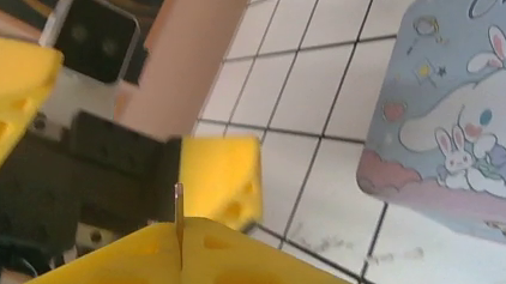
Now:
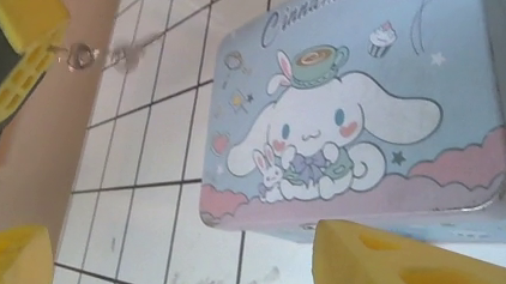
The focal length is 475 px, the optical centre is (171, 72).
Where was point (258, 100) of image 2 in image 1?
[453, 75]
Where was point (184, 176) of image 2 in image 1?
[324, 131]
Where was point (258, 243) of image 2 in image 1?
[403, 219]
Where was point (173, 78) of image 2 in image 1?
[327, 29]
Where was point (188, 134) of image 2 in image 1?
[337, 90]
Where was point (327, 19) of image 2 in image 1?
out of view
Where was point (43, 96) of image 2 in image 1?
[184, 22]
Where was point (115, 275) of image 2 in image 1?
hidden
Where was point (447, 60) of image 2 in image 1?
out of view
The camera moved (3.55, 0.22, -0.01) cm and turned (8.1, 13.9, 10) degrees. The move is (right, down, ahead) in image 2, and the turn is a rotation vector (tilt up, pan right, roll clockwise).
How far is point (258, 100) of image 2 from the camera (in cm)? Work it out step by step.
In image 1: (453, 75)
Lens distortion: small
With the camera's turn undone = (453, 75) rotated by (-8.1, -13.9, -10) degrees = (318, 104)
Disparity in x = 318 - 258 = 60 px
Pixels from centre = 318 - 171 = 147 px
Depth = (focal length × move right - pixels from centre × move ahead) / disparity = (475 × 3.55 - 147 × (-0.01)) / 60 = (1686.25 - (-1.47)) / 60 = 1687.72 / 60 = 28.1 cm
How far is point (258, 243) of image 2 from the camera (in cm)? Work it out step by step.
In image 1: (403, 219)
Lens distortion: small
With the camera's turn undone = (403, 219) rotated by (-8.1, -13.9, -10) degrees = (307, 247)
Disparity in x = 307 - 258 = 49 px
Pixels from centre = 307 - 171 = 136 px
Depth = (focal length × move right - pixels from centre × move ahead) / disparity = (475 × 3.55 - 136 × (-0.01)) / 49 = (1686.25 - (-1.36)) / 49 = 1687.61 / 49 = 34.4 cm
